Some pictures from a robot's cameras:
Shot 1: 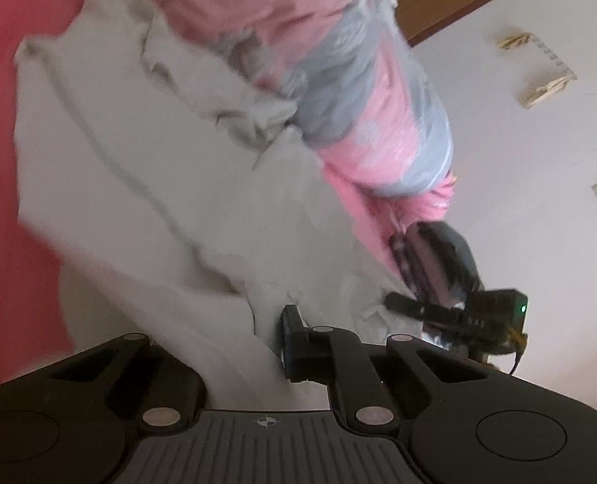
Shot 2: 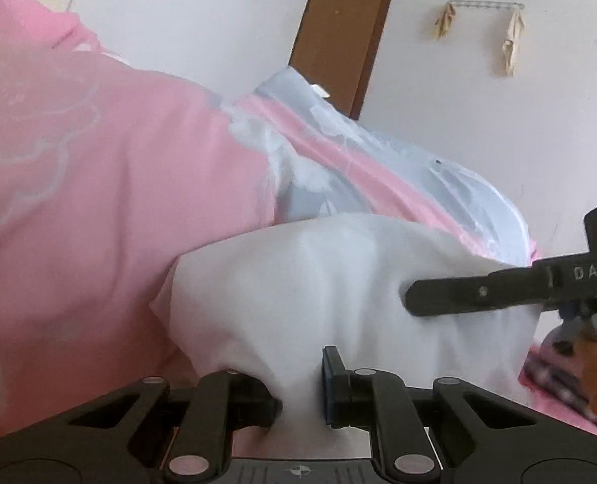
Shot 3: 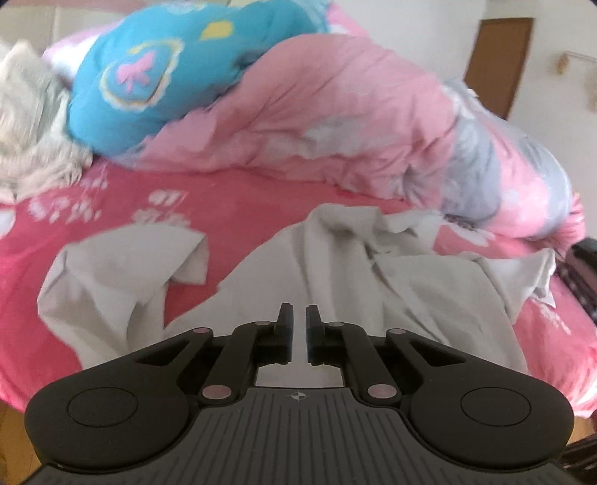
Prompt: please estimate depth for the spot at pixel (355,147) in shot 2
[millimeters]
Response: It's 515 mm away.

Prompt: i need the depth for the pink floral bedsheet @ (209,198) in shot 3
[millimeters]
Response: Roughly 363 mm.

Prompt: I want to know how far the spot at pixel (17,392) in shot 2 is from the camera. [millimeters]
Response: Maybe 156 mm.

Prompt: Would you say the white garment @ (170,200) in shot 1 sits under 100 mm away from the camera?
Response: No

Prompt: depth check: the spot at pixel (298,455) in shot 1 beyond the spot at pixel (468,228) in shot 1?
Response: No

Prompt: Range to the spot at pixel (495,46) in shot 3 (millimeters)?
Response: Maybe 1530 mm.

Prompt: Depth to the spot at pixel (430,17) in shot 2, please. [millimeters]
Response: Roughly 1685 mm from the viewpoint.

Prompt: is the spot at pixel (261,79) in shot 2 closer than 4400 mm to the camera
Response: Yes

